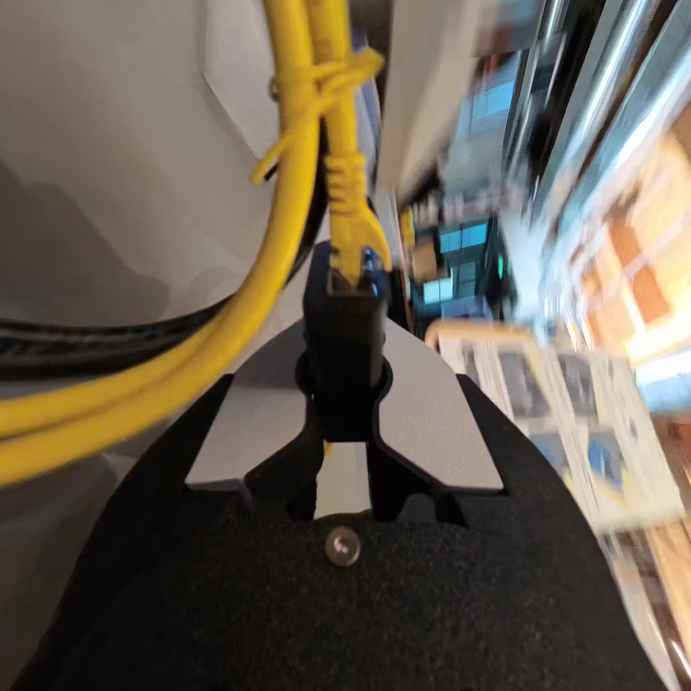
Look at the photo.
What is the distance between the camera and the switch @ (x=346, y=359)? 7.4 centimeters.
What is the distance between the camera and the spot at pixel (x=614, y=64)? 267.4 centimeters.
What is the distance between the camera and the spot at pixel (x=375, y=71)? 5.3 centimeters.
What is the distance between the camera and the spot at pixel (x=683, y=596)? 342.8 centimeters.
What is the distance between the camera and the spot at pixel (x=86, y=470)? 10.2 centimeters.
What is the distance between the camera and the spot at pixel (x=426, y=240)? 290.4 centimeters.
